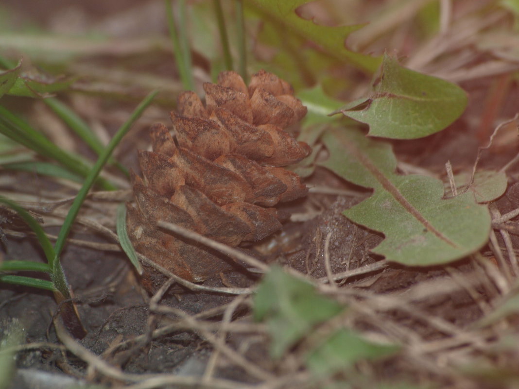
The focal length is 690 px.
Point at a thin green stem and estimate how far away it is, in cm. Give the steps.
Pixel: (95, 175)
Opposite edges: (53, 270), (155, 91)
Span in the image = sqrt((155 - 53)^2 + (270 - 91)^2) = 206 px
Real span: about 4.1 cm
Distance from the camera = focal length * real span / span in the image = 690 * 4.1 / 206 = 13.7 cm
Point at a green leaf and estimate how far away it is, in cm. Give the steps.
Pixel: (406, 205)
Opposite edges: (323, 141), (470, 253)
Span in the image = sqrt((470 - 323)^2 + (253 - 141)^2) = 185 px
Real span: about 3.6 cm
Distance from the camera = focal length * real span / span in the image = 690 * 3.6 / 185 = 13.4 cm
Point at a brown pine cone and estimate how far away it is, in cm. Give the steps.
Pixel: (217, 173)
Opposite edges: (144, 282), (281, 80)
Span in the image = sqrt((281 - 144)^2 + (282 - 80)^2) = 244 px
Real span: about 4.6 cm
Distance from the camera = focal length * real span / span in the image = 690 * 4.6 / 244 = 13.0 cm
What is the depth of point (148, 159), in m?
0.129
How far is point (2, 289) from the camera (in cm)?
13.8
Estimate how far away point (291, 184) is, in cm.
13.1
